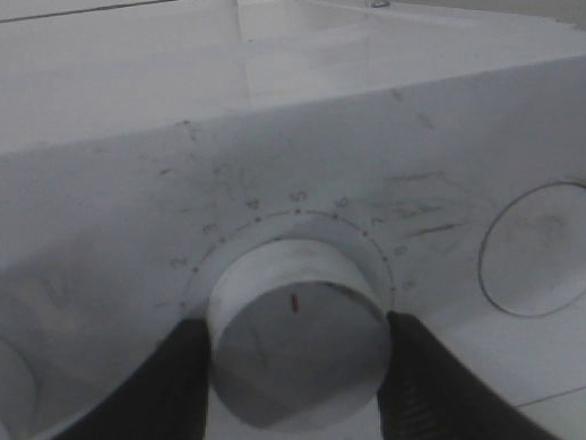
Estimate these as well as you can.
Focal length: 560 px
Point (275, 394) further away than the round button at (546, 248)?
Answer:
no
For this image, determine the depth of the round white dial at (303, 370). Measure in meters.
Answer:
0.110 m
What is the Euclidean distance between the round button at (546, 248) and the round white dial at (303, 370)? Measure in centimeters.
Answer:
6.8 cm
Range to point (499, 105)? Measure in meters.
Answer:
0.120 m
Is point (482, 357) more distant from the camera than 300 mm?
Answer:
no
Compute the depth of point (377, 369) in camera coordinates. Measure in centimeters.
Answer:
11.2 cm
